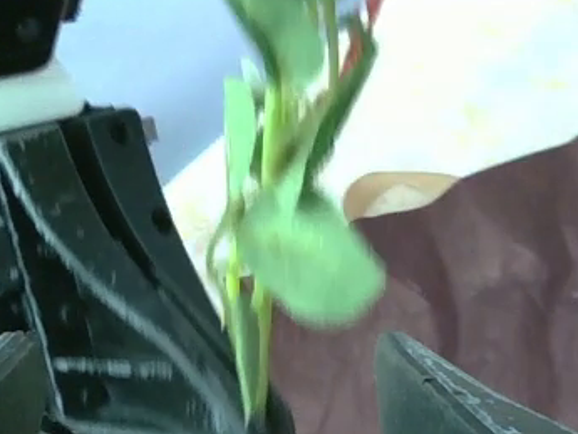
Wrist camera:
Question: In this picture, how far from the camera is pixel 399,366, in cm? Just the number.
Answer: 13.1

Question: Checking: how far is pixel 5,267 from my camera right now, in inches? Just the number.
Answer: 8.7

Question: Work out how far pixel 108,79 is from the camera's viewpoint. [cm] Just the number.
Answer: 71.6

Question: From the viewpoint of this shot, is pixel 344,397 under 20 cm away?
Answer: Nope

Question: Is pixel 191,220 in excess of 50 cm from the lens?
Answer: Yep

